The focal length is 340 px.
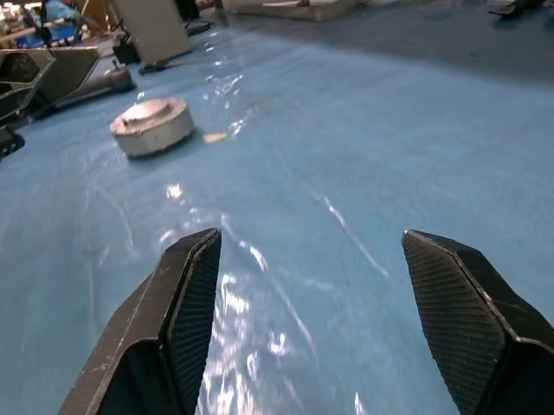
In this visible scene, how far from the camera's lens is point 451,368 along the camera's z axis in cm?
7.5

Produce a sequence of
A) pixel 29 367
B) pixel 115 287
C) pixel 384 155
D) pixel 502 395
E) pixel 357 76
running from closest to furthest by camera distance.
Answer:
pixel 502 395, pixel 29 367, pixel 115 287, pixel 384 155, pixel 357 76

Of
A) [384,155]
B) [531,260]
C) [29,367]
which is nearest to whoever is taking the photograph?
[531,260]

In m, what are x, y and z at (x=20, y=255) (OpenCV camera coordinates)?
(-0.232, 0.043, 0.309)

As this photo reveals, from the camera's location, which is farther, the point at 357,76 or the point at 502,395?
the point at 357,76

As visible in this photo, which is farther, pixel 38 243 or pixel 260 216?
pixel 38 243

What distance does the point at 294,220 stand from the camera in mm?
249

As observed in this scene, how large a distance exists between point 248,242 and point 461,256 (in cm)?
17.8

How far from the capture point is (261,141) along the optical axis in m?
0.363

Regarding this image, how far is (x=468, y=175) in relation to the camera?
236mm

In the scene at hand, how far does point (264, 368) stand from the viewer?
16.7 cm

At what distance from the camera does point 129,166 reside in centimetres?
40.1

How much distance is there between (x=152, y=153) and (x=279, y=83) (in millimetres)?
211

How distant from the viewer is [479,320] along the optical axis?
0.066 metres

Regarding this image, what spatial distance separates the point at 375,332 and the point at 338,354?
2.1 centimetres

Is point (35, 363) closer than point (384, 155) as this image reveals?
Yes

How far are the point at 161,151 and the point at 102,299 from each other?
0.219m

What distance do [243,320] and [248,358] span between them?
24mm

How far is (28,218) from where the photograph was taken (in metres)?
0.364

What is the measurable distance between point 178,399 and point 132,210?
0.919 ft

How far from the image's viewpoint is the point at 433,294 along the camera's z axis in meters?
0.084

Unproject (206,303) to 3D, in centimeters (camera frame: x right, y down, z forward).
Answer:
(-1.6, 2.3, 8.3)

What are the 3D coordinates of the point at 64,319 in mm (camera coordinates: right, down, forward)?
(-142, 76, 230)
